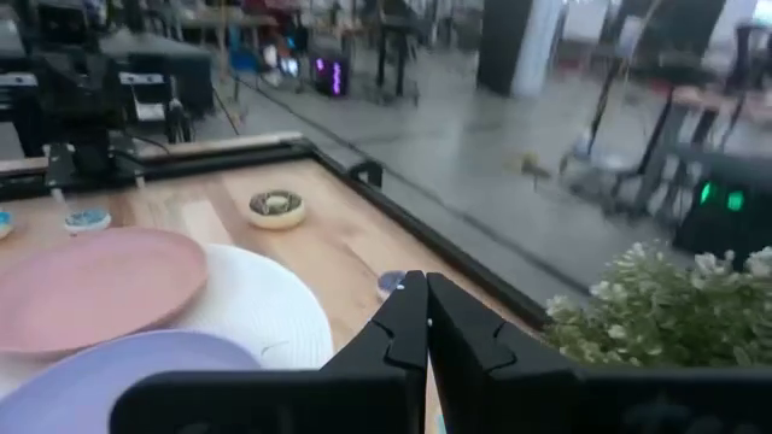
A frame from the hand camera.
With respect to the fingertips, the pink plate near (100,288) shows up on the left side of the frame.
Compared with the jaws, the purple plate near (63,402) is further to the left in the image.
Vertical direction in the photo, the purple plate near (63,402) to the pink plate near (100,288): up.
